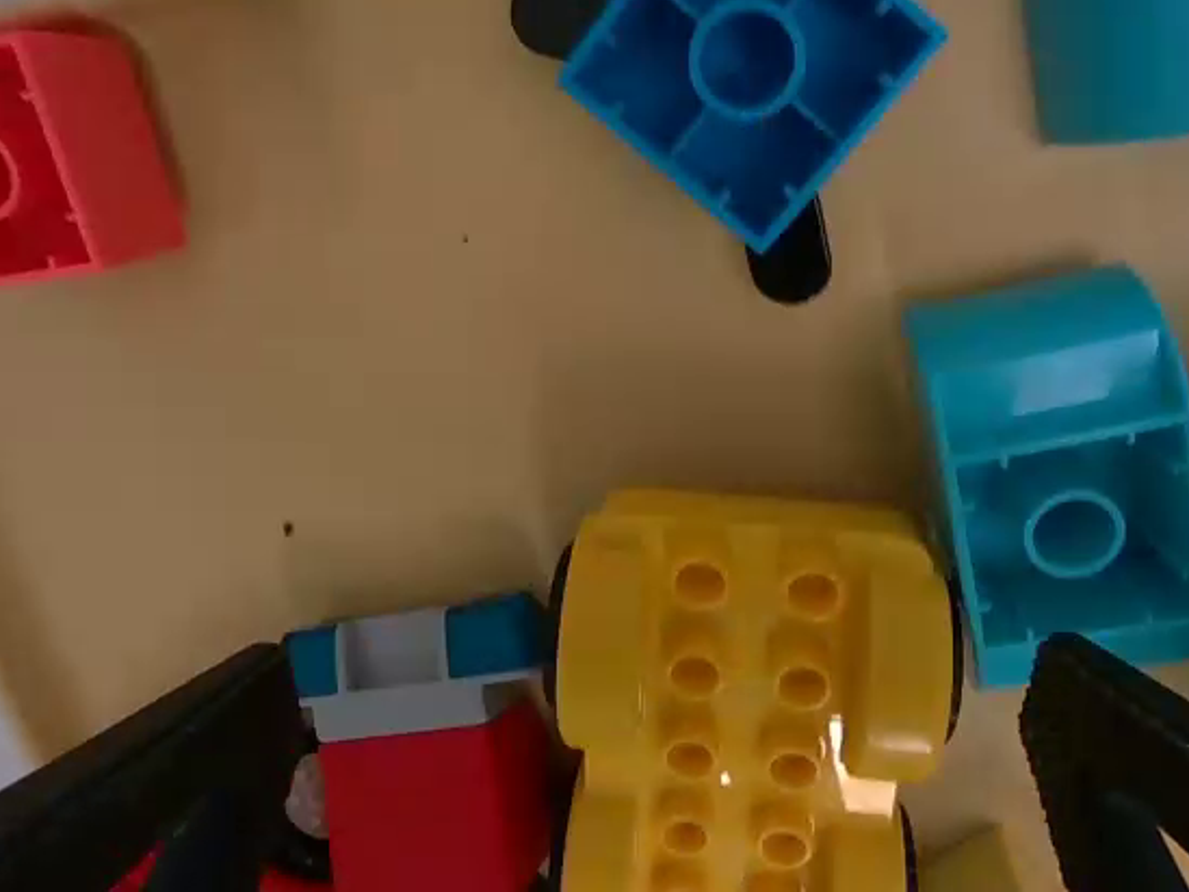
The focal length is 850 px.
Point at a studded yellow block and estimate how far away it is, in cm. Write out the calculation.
Pixel: (759, 676)
Opposite edges: (557, 691), (956, 691)
Size in the image = 956 - 557 = 399 px
Actual size ~ 5.6 cm
Distance = focal length * actual size / size in the image = 850 * 5.6 / 399 = 11.9 cm
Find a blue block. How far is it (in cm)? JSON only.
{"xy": [754, 46], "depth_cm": 10.0}
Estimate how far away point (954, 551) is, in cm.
12.3
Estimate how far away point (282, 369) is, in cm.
14.7
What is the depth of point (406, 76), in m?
0.128
